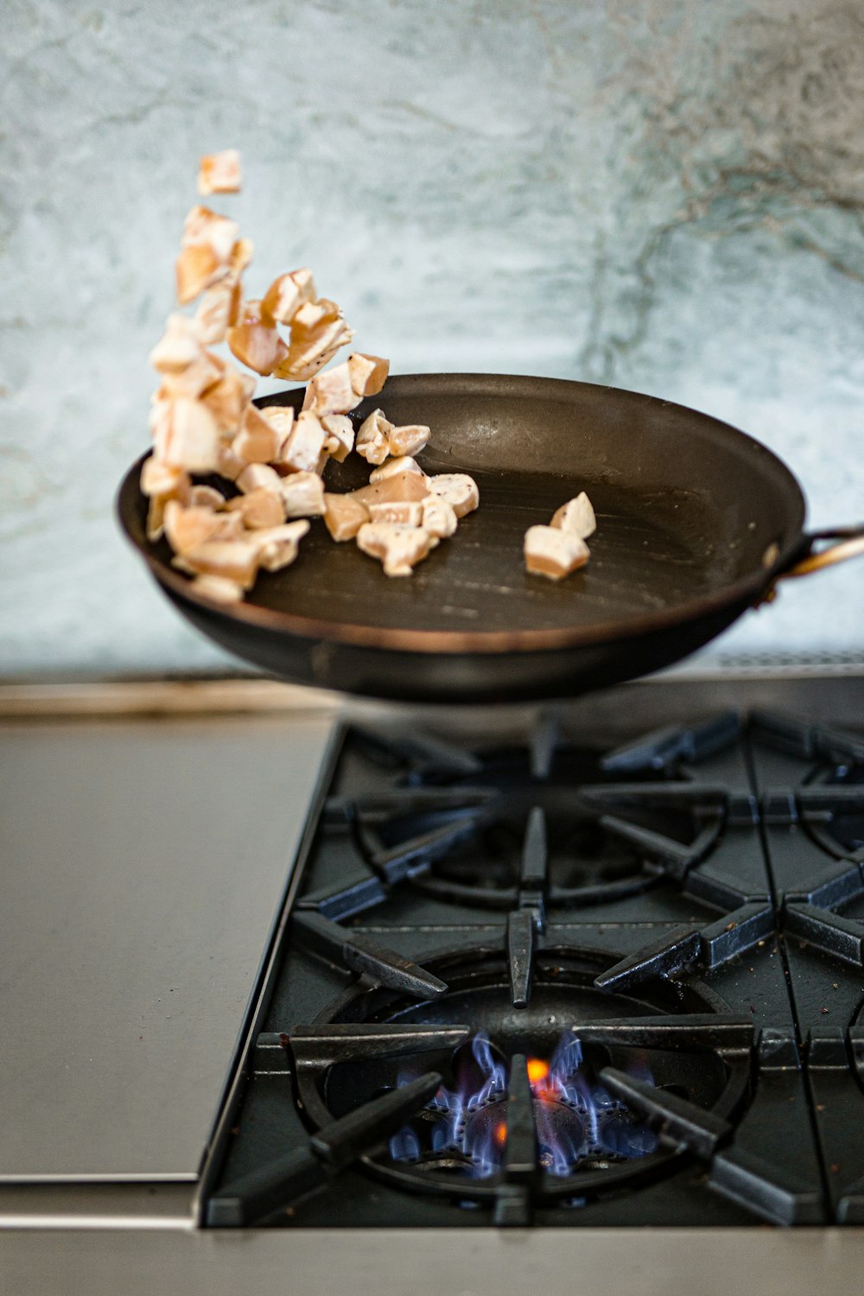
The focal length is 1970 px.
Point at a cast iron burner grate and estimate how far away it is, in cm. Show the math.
Position in the image: (509, 1090)
Endpoints: (214, 1199), (750, 1059)
Span in pixels = sqrt((750 - 214)^2 + (1199 - 1059)^2) = 554 px
True span ≈ 27.4 cm
Distance = focal length * true span / span in pixels = 1970 * 27.4 / 554 = 97.4 cm
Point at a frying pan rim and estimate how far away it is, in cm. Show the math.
Position in the image: (490, 638)
Endpoints: (148, 565), (801, 524)
Span in pixels = sqrt((801 - 148)^2 + (565 - 524)^2) = 654 px
True span ≈ 28.1 cm
Distance = focal length * true span / span in pixels = 1970 * 28.1 / 654 = 84.6 cm
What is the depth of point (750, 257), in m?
1.225
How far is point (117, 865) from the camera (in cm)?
117.1
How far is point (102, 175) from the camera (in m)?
1.225
